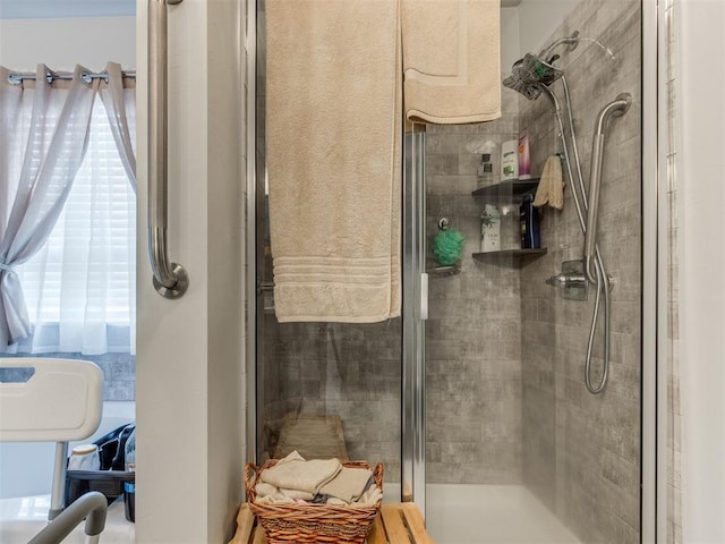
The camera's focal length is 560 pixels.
The bottle on shelf at (529, 223) is at a depth of 1.7 metres.
From the viewpoint of this photo, the curtain rod at (66, 76) is 2.8 metres away.
The camera is separated from the shower hose at (599, 263) by 1.7 metres.
Checking the black bag at (107, 470) against the spot at (176, 160), the one with less depth is the spot at (176, 160).
The spot at (96, 282) has a depth from the camera of 2.8 metres.
The distance between the lens and the spot at (438, 210) is 1.7 metres.
The estimated depth of the spot at (161, 460) from the camera is 1.3 metres.
The direct distance between the curtain rod at (66, 76) and the black bag at (107, 470) works out to 1.9 metres.
